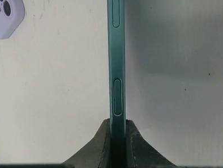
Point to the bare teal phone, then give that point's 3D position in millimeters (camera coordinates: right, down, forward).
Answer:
(116,44), at (3, -18, 107)

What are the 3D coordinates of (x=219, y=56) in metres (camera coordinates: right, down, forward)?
(0.064, -0.016, 0.129)

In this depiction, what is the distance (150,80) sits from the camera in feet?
0.547

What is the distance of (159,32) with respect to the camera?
0.500ft

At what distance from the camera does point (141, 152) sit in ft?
0.287

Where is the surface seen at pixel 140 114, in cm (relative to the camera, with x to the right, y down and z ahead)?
(2.4, 2.5, 18.1)

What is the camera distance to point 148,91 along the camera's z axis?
17.1 cm

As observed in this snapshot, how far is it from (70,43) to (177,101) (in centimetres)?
11.8

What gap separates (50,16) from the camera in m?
0.229

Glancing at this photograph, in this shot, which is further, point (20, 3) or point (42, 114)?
point (42, 114)

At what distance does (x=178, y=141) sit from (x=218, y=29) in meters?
0.083

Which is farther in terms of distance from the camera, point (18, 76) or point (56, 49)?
point (18, 76)

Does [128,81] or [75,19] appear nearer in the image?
[128,81]

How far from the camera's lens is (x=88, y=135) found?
237 mm

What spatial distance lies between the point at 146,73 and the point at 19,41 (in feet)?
0.615

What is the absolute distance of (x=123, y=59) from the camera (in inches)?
4.23

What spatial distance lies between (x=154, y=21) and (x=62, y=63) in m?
0.118

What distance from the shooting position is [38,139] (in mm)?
321
